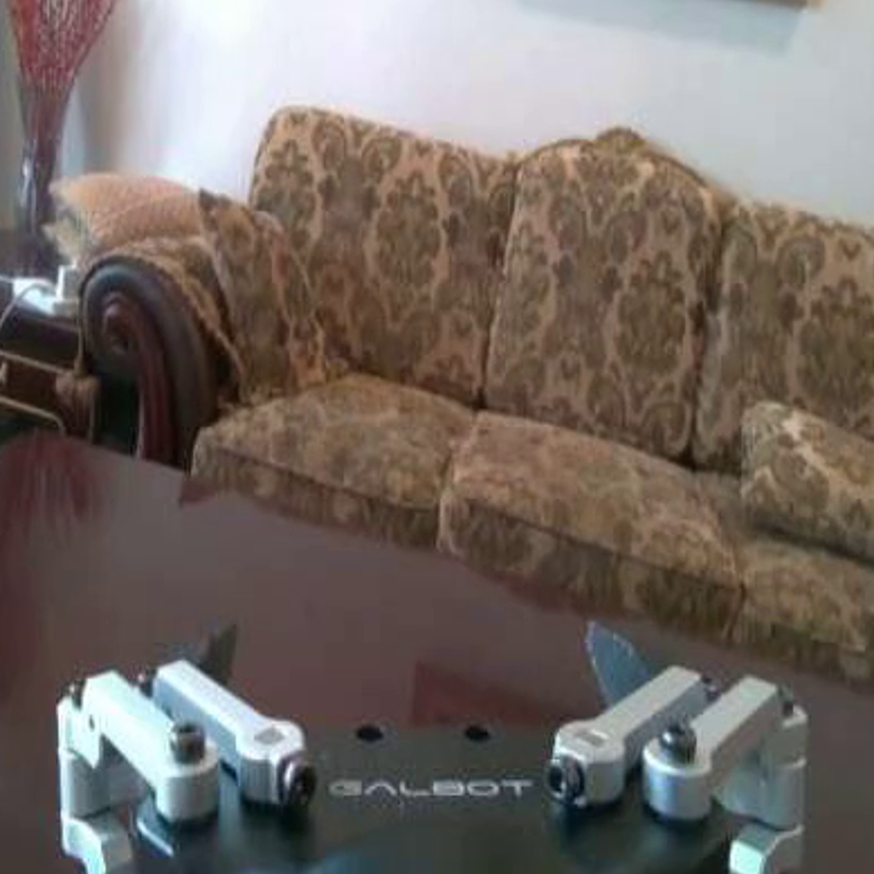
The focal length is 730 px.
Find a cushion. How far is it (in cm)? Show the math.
Pixel: (553, 508)
Opposite edges: (451, 478), (734, 566)
Apparent size = sqrt((734 - 451)^2 + (566 - 478)^2) = 296 px
True size: about 54.0 cm
Depth = focal length * true size / apparent size = 730 * 54.0 / 296 = 133.2 cm
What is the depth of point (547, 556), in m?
1.378
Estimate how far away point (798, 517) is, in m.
1.459
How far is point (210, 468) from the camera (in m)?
1.547
